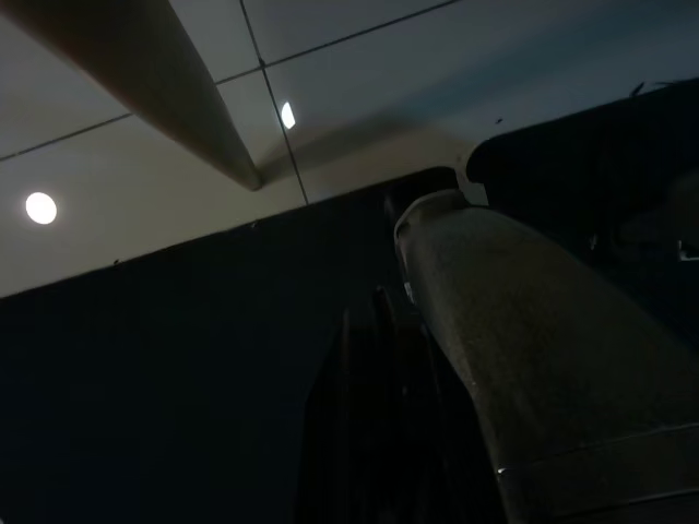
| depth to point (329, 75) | 609 mm |
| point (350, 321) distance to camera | 90 mm |
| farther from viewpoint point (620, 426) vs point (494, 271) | point (494, 271) |
